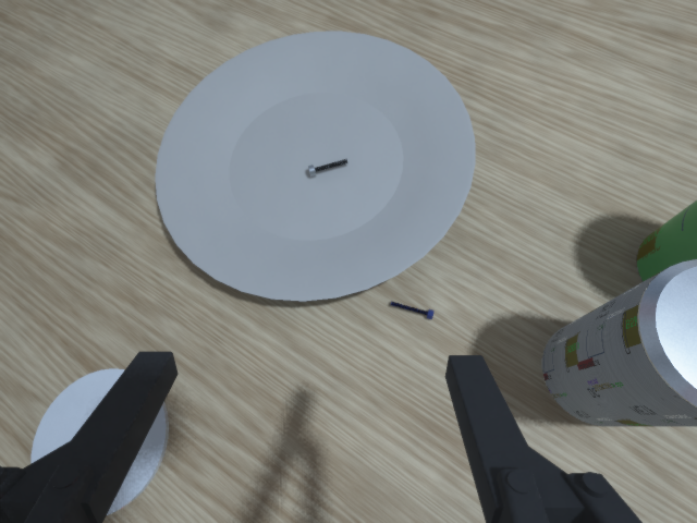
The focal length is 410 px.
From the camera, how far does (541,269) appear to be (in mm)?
301

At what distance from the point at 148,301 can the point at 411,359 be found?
8.05 inches

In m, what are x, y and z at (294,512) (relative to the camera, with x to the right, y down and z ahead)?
(-0.034, 0.157, 0.256)

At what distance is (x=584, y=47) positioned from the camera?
1.230ft

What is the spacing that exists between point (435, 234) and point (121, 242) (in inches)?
10.02

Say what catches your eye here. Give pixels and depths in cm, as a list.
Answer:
- bolt [325, 167]: 33.9 cm
- can [632, 355]: 17.3 cm
- plate [297, 122]: 36.6 cm

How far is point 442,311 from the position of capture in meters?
0.30

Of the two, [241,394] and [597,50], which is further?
[597,50]

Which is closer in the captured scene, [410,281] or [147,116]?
[410,281]

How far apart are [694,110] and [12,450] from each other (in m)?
0.58

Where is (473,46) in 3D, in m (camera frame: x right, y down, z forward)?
(0.117, -0.203, 0.387)

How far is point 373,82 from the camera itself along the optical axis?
14.51 inches

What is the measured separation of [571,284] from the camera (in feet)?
0.97

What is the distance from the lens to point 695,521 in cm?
23.7

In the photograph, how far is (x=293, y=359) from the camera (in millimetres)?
292

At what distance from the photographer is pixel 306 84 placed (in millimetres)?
378

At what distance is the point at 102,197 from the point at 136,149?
0.176 feet

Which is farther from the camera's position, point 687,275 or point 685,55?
point 685,55
